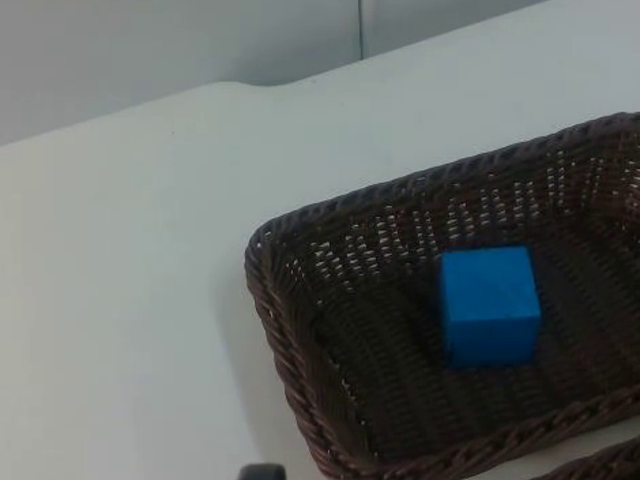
Let me know whether the blue cube at pixel (489, 306) exceeds 0.04 metres in width.
(1) No
(2) Yes
-> (2)
What's the distance between the blue cube at pixel (489, 306) and the white table at pixel (48, 359)?
(1) 0.612 metres
(2) 0.285 metres
-> (2)
Can you tell how far the blue cube at pixel (489, 306) is from the camera?
(1) 1.653 metres
(2) 0.245 metres
(3) 0.875 metres
(4) 0.463 metres
-> (4)
